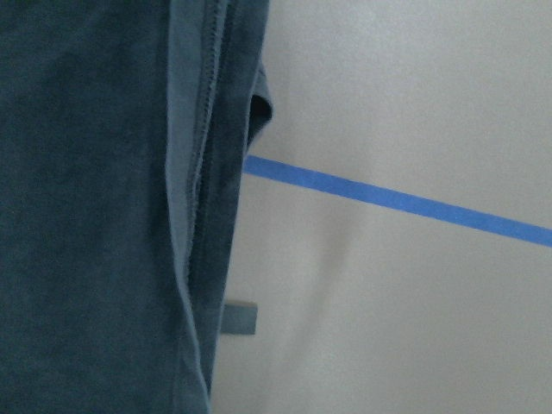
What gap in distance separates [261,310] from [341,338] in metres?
0.048

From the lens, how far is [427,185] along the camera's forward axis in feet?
0.723

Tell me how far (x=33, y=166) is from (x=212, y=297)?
0.106 m

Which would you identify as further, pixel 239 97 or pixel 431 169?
pixel 431 169

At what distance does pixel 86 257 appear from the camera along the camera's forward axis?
194 millimetres

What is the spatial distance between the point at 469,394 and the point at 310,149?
17.1 centimetres

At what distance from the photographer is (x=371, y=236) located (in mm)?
218

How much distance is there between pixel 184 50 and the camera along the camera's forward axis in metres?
0.189

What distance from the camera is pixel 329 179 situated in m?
0.213

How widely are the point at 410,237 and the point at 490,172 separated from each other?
0.193ft

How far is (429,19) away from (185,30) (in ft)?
0.421

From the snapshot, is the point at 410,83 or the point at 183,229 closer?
the point at 183,229

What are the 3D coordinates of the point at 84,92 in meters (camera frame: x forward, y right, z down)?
(0.188, -0.091, -0.053)

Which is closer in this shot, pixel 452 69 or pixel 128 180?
pixel 128 180

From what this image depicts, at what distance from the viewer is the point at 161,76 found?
0.192 meters

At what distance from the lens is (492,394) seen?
9.27 inches

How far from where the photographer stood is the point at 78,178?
0.192 metres

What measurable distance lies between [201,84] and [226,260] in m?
0.086

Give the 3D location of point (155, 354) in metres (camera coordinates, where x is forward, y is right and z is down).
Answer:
(0.198, -0.060, 0.074)

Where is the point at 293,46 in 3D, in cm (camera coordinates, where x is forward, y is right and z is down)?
(20.5, 0.8, -8.2)

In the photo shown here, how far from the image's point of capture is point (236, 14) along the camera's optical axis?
194 mm
